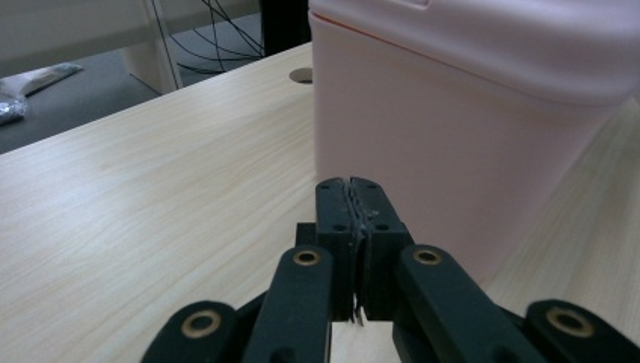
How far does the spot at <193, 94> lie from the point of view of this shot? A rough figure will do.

approximately 38 cm

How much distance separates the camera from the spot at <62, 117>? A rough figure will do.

approximately 153 cm

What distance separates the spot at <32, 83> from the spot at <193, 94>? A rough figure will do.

approximately 194 cm

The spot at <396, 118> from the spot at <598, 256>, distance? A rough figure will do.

approximately 18 cm

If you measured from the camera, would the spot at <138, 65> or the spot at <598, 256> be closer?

the spot at <598, 256>

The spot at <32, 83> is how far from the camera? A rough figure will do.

approximately 171 cm

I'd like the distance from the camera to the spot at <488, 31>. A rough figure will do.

approximately 11 cm

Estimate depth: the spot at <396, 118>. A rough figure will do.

approximately 18 cm

